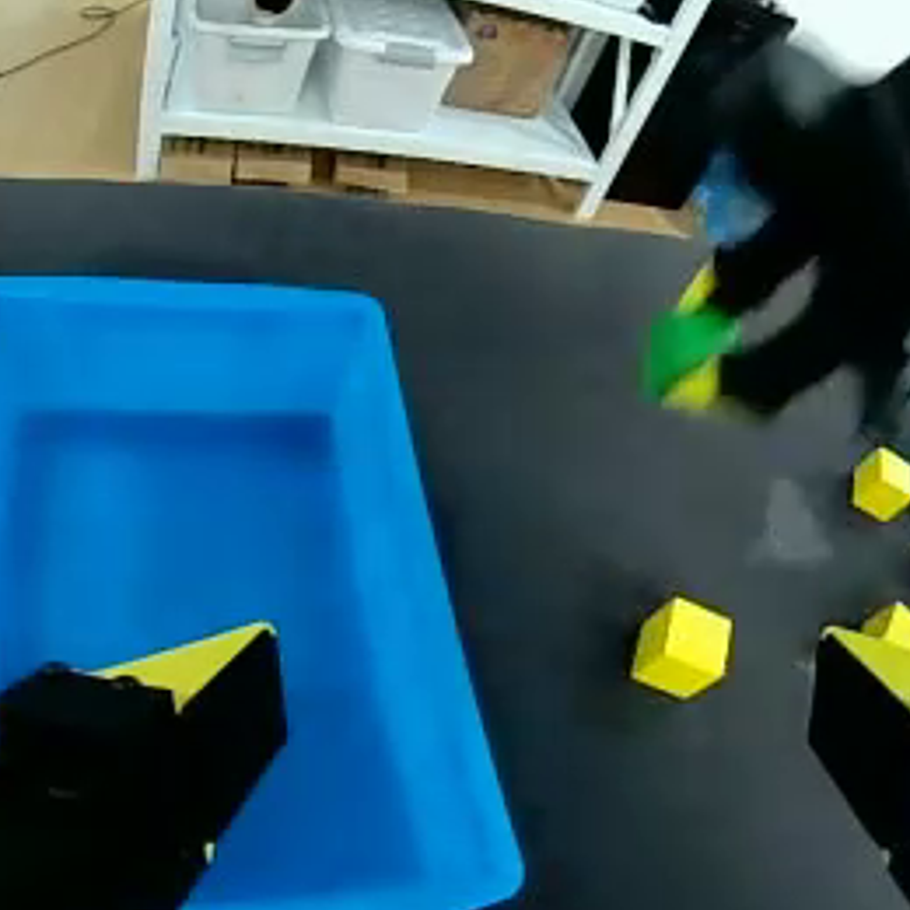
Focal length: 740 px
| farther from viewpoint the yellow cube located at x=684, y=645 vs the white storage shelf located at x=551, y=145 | white storage shelf |
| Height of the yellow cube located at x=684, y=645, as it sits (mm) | 29 |
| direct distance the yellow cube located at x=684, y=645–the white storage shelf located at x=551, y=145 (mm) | 1606 |
